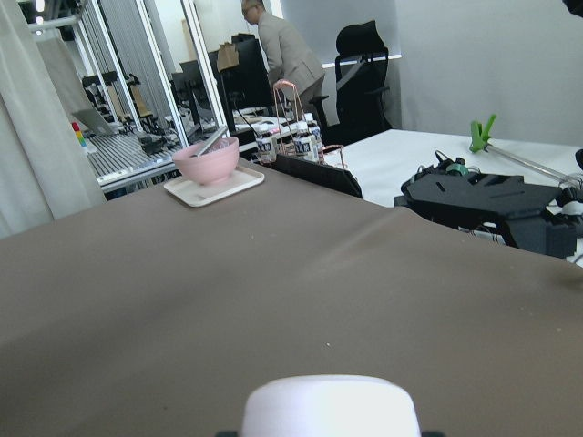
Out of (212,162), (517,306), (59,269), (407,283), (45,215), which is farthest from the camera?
(45,215)

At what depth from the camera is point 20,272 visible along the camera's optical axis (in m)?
1.038

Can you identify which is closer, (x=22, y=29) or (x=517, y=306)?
(x=517, y=306)

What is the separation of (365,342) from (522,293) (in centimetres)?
20.7

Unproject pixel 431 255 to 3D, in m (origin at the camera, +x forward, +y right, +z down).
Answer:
(0.667, 0.220, 0.061)

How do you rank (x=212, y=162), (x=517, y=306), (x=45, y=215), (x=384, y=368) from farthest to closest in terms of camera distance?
(x=45, y=215)
(x=212, y=162)
(x=517, y=306)
(x=384, y=368)

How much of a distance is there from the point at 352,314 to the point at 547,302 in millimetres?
235

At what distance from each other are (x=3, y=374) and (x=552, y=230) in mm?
847

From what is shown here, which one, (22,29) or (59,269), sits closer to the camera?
(59,269)

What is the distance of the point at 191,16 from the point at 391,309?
1065 mm

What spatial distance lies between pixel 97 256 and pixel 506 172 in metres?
1.118

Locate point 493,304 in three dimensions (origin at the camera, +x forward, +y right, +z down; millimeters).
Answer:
(520, 248, 108)

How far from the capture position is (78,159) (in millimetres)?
1719

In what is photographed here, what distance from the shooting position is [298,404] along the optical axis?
0.423ft

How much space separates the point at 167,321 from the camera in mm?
658

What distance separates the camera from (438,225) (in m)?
0.765

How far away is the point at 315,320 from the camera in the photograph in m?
0.576

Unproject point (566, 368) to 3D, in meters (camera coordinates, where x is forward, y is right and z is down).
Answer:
(0.406, 0.265, 0.146)

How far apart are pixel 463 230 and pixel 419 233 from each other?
0.081 meters

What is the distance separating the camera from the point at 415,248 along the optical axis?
698mm

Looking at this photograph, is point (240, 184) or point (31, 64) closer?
point (240, 184)

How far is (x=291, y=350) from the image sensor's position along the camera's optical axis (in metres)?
0.527

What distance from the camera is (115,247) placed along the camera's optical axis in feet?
3.484
